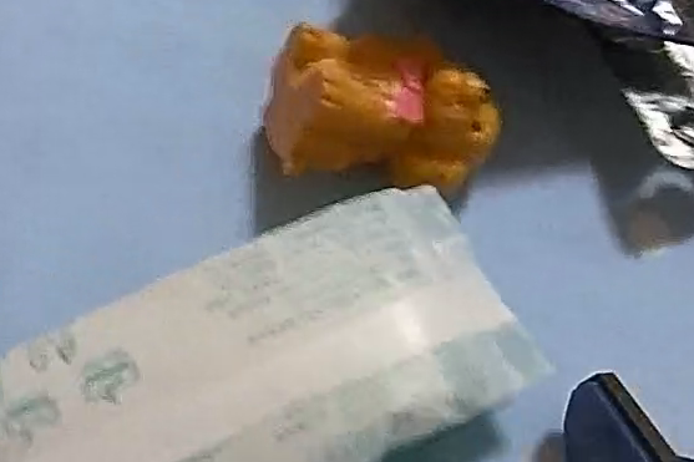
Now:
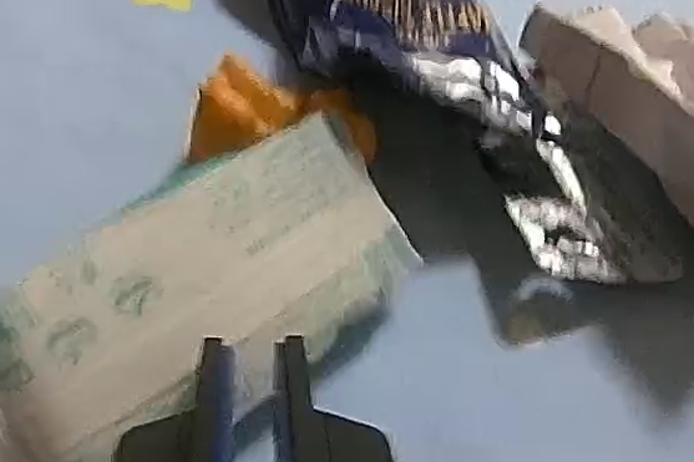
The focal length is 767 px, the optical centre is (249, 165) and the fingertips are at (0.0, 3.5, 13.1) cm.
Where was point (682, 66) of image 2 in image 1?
out of view
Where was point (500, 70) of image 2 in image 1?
out of view
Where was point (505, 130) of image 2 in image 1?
[612, 18]
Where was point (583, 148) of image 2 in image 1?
out of view
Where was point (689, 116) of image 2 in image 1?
out of view
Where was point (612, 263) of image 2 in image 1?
out of view
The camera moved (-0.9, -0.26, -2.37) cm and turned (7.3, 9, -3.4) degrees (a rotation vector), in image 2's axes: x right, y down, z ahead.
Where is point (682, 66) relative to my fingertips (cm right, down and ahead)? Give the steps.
Same point in image 1: out of view, so can't triangulate
Estimated depth ≈ 22.1 cm
Right of the camera ≈ 14.2 cm
Down from the camera ≈ -3.3 cm
Offset = (right, down, depth) - fingertips = (14.2, -3.3, 22.1) - (0.0, 3.5, 13.1) = (14.2, -6.8, 9.0) cm
Is that point where the fingertips would close? no
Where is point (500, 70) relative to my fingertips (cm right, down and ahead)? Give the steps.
Same point in image 1: out of view, so can't triangulate
Estimated depth ≈ 19.7 cm
Right of the camera ≈ 6.7 cm
Down from the camera ≈ -2.6 cm
Offset = (right, down, depth) - fingertips = (6.7, -2.6, 19.7) - (0.0, 3.5, 13.1) = (6.7, -6.1, 6.6) cm
Is that point where the fingertips would close? no
